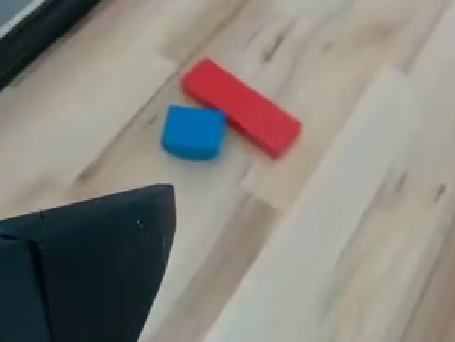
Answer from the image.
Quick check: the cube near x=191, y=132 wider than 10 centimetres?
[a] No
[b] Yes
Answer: [a] No
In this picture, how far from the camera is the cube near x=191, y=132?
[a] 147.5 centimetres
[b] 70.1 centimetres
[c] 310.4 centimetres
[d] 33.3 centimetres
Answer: [d] 33.3 centimetres
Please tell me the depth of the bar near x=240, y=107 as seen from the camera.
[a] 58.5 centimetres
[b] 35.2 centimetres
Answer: [b] 35.2 centimetres
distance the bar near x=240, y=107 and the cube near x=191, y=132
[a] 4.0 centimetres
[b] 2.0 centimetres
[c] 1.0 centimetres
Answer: [a] 4.0 centimetres
